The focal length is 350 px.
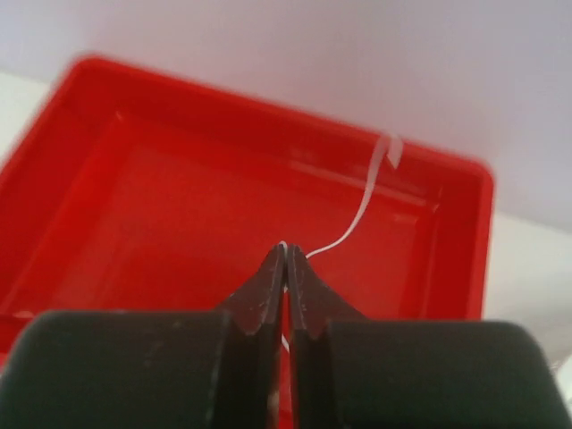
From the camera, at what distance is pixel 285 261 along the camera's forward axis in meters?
0.131

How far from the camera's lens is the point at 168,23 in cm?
31.6

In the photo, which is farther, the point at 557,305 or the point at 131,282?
the point at 557,305

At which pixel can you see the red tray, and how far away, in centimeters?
[89, 76], 37.2 centimeters

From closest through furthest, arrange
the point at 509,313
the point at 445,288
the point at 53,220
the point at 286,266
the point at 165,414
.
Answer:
the point at 165,414 → the point at 286,266 → the point at 445,288 → the point at 53,220 → the point at 509,313

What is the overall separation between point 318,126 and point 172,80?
165 millimetres

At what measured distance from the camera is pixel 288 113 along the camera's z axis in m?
0.369

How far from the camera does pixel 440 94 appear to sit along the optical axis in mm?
302

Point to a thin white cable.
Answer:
(360,211)

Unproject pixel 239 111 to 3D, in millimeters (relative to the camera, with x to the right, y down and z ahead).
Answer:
(-57, -111, 377)

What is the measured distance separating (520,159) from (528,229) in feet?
0.466

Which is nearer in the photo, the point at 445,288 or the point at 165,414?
the point at 165,414

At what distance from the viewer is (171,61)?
358 mm

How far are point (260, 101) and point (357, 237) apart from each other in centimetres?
18.8

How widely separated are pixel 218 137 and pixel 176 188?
8.0 centimetres

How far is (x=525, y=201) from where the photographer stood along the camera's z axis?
1.317 ft

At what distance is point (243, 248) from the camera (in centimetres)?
39.6

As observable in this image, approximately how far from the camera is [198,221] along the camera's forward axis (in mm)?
407

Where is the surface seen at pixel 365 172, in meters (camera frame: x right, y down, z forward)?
(0.085, -0.048, 0.404)
